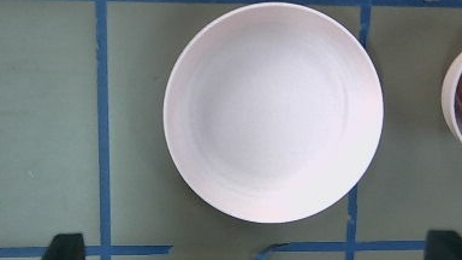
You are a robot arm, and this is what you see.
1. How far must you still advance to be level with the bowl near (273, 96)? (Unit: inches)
14.3 inches.
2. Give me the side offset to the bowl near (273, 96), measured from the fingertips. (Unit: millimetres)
Right: 36 millimetres.
